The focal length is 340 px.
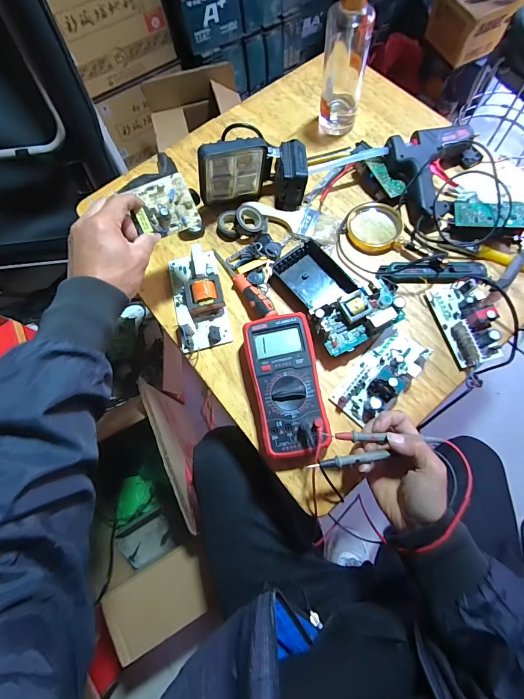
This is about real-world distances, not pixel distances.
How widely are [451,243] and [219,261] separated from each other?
1.211 feet

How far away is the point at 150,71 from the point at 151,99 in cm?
9.7

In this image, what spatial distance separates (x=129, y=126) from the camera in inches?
46.13

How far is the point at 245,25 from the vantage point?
101.3 centimetres

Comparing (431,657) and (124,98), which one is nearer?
(431,657)

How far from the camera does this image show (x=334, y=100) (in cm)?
58.8

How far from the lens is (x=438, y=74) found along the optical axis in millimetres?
1225

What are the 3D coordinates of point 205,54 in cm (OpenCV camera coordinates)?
(-17.9, -94.5, 102.7)

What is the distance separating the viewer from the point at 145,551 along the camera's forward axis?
82.0 centimetres

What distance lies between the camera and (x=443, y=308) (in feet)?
1.617

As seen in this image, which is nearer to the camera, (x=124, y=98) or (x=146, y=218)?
(x=146, y=218)

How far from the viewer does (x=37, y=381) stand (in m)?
0.297

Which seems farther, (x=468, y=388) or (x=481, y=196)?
(x=481, y=196)

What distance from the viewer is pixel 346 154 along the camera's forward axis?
0.588 m

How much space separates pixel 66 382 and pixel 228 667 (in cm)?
25.5

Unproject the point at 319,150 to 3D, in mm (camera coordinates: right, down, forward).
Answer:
(110, -376, 606)

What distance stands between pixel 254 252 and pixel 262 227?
59 millimetres

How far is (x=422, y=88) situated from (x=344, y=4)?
4.000 ft

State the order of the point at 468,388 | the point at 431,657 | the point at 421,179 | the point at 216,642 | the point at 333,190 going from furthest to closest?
the point at 333,190, the point at 421,179, the point at 468,388, the point at 431,657, the point at 216,642

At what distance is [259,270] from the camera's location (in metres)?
0.540

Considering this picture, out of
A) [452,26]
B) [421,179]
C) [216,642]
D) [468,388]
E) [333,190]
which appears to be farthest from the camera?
[452,26]

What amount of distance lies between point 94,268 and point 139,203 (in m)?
0.108

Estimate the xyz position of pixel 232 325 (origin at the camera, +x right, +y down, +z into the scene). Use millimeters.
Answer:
(-44, -39, 520)
